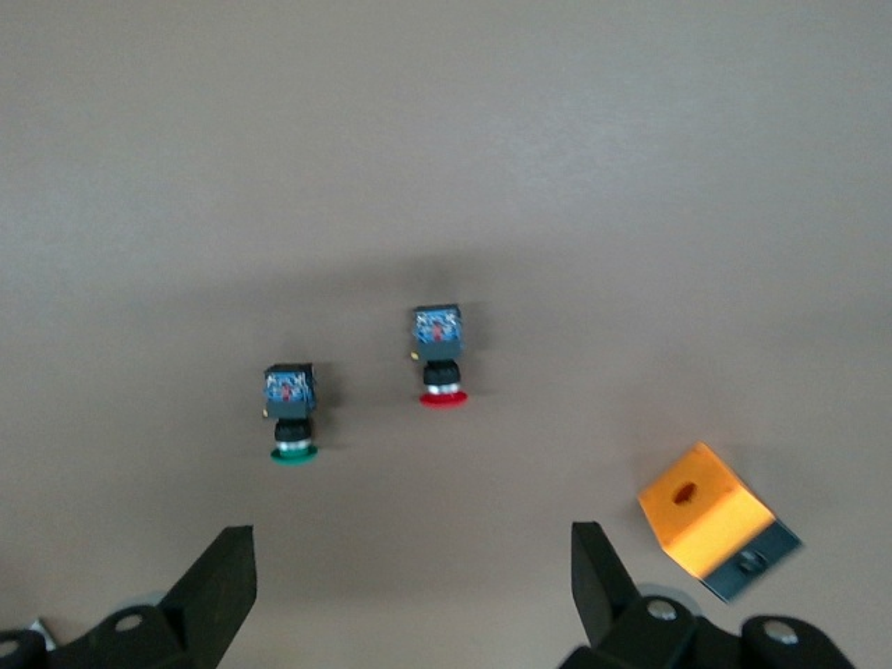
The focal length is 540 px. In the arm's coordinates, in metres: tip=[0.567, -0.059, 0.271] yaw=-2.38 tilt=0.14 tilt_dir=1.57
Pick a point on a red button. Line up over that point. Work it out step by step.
Red button: pixel (438, 357)
Spot straight below the gripper: (466, 336)
Offset right in the picture ≈ -0.020 m
Offset up in the picture ≈ -0.010 m
Picture right, in the arm's axes = (cos(yaw), sin(yaw)) = (cos(-2.38), sin(-2.38)) = (-0.724, -0.690)
Picture up, in the arm's axes = (-sin(yaw), cos(yaw)) = (0.690, -0.724)
Move = offset right · picture right + offset up · picture up = -0.020 · (-0.724, -0.690) + (-0.010) · (0.690, -0.724) = (0.008, 0.021) m
Goal = tip + move = (0.567, -0.059) + (0.008, 0.021) = (0.575, -0.038) m
Length of the move = √(0.008² + 0.021²) = 0.022 m
Lined up to begin with (within 0.02 m)? 0.022 ≥ 0.02, so no
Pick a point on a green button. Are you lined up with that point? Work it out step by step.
Green button: pixel (287, 413)
Spot straight below the gripper: (466, 336)
Offset right in the picture ≈ -0.141 m
Offset up in the picture ≈ -0.058 m
Picture right, in the arm's axes = (cos(yaw), sin(yaw)) = (cos(-2.38), sin(-2.38)) = (-0.724, -0.690)
Picture up, in the arm's axes = (-sin(yaw), cos(yaw)) = (0.690, -0.724)
Move = offset right · picture right + offset up · picture up = -0.141 · (-0.724, -0.690) + (-0.058) · (0.690, -0.724) = (0.062, 0.139) m
Goal = tip + move = (0.567, -0.059) + (0.062, 0.139) = (0.629, 0.080) m
Length of the move = √(0.062² + 0.139²) = 0.152 m
Lined up (within 0.02 m)? 0.152 ≥ 0.02, so no
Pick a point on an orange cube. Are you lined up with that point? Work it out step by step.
Orange cube: pixel (704, 508)
Spot straight below the gripper: (466, 336)
Offset right in the picture ≈ 0.172 m
Offset up in the picture ≈ -0.110 m
Picture right, in the arm's axes = (cos(yaw), sin(yaw)) = (cos(-2.38), sin(-2.38)) = (-0.724, -0.690)
Picture up, in the arm's axes = (-sin(yaw), cos(yaw)) = (0.690, -0.724)
Move = offset right · picture right + offset up · picture up = 0.172 · (-0.724, -0.690) + (-0.110) · (0.690, -0.724) = (-0.200, -0.039) m
Goal = tip + move = (0.567, -0.059) + (-0.200, -0.039) = (0.367, -0.098) m
Length of the move = √((-0.200)² + (-0.039)²) = 0.204 m
Lined up (within 0.02 m)? 0.204 ≥ 0.02, so no
